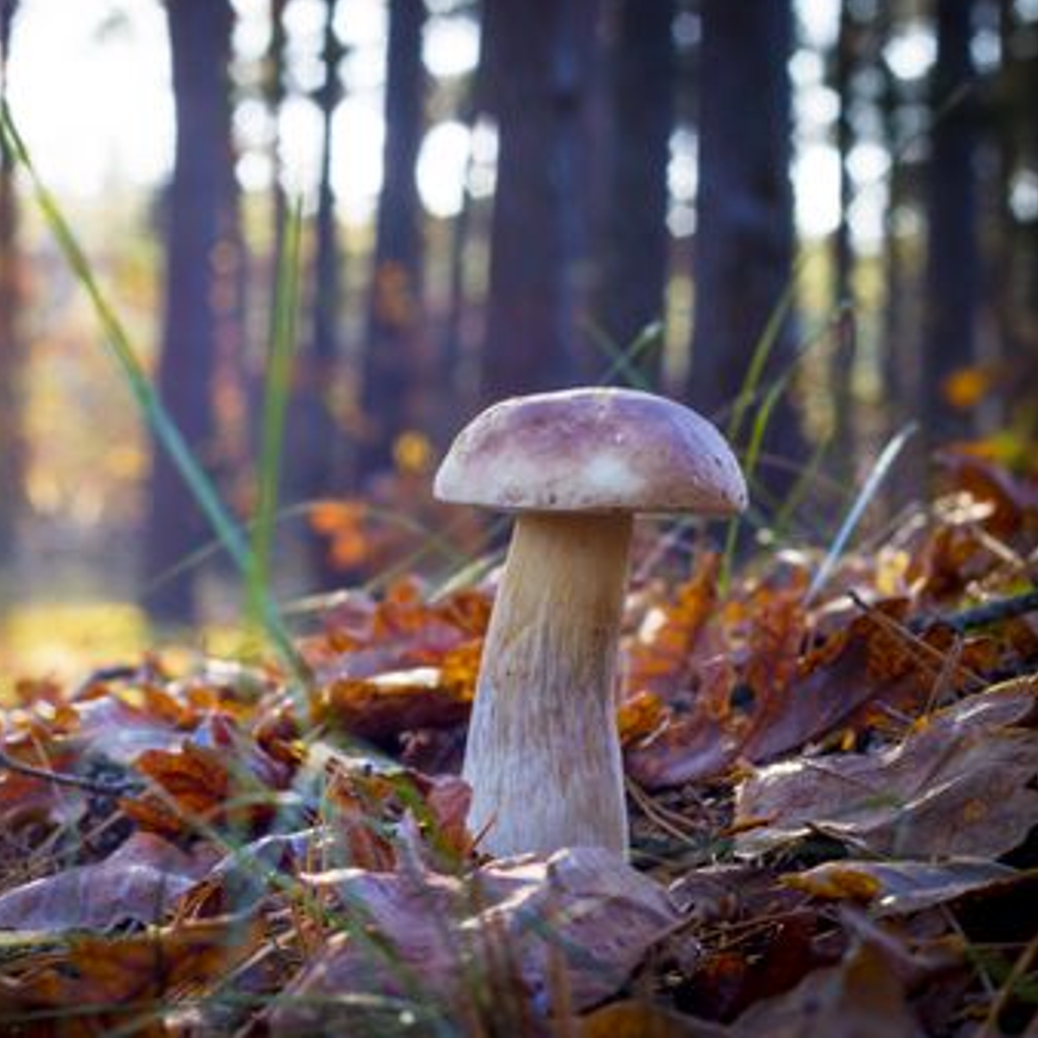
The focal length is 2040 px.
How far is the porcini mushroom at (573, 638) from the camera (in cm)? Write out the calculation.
Edge pixels: (612, 386), (612, 856)
Real span ≈ 14.0 cm
Span in the image = 856 - 386 = 470 px
Depth = focal length · real span / span in the image = 2040 · 14.0 / 470 = 60.8 cm
